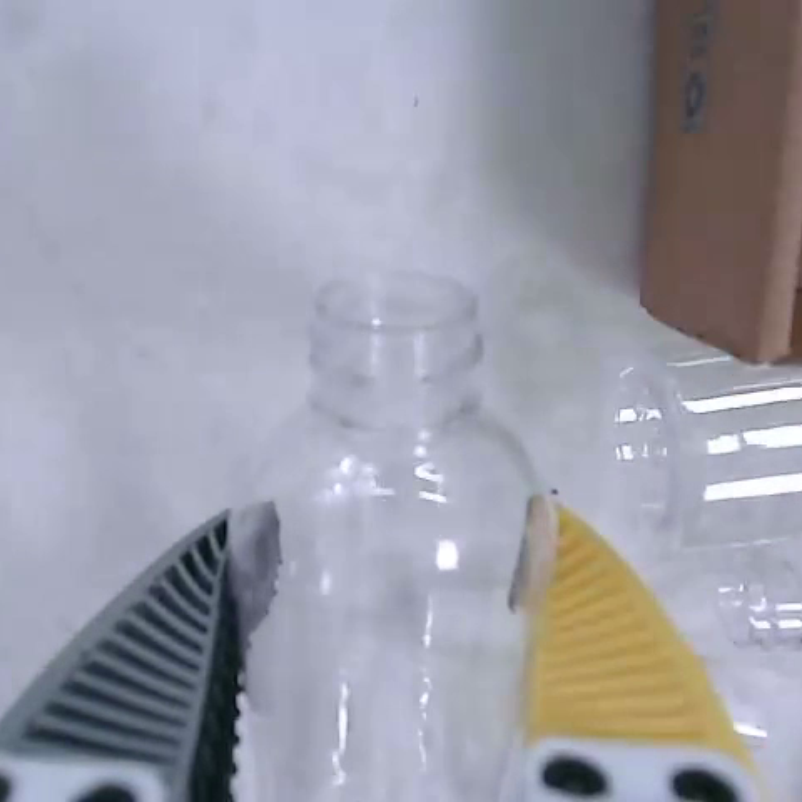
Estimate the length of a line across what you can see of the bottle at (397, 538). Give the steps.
Physical size ≈ 3.3 cm
Edges: (282, 536), (521, 541)
Size in pixels = sqrt((521 - 282)^2 + (541 - 536)^2) = 239 px
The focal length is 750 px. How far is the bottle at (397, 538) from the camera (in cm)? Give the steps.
Distance from the camera = focal length * physical size / size in pixels = 750 * 3.3 / 239 = 10.4 cm
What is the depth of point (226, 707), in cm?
9.2
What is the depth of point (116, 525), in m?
0.180
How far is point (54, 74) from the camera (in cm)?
14.6
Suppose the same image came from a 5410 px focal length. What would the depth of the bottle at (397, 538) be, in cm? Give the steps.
Distance from the camera = focal length * physical size / size in pixels = 5410 * 3.3 / 239 = 74.7 cm
